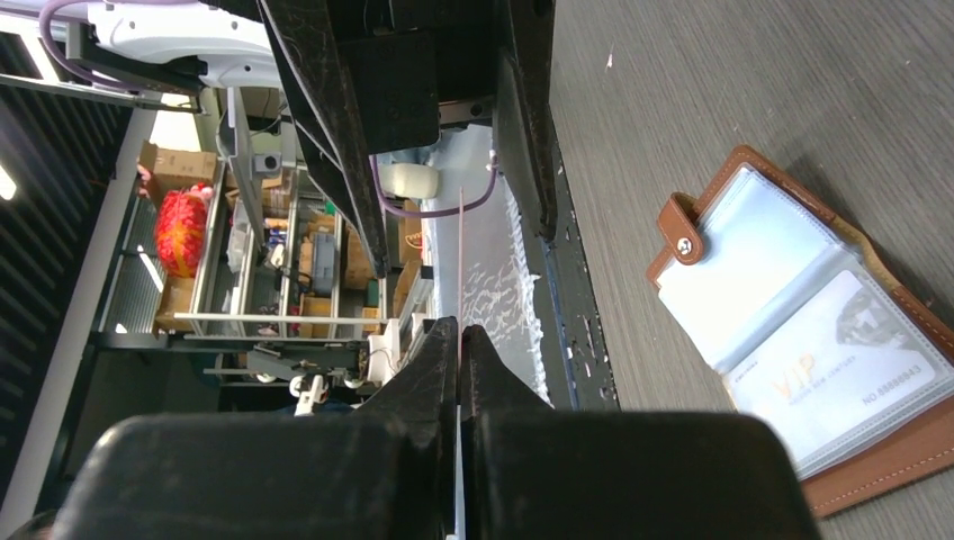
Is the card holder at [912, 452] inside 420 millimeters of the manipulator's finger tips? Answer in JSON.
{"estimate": true}

